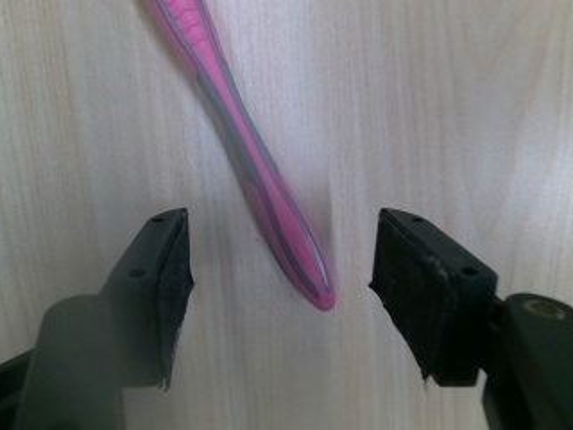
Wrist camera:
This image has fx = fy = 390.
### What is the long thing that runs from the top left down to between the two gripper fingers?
It looks like the handle of a pink and grey toothbrush.

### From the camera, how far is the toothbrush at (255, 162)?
Somewhere near 4.3 inches.

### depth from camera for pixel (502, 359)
It's roughly 2.7 inches from the lens.

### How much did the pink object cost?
Can't tell from the photo.

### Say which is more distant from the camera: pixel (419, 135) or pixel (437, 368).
The farther one is pixel (419, 135).

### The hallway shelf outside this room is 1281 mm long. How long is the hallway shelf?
The hallway shelf is 1281 mm long.

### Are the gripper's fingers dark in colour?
Yes, they are.

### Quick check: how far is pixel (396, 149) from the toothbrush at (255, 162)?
~2.0 inches

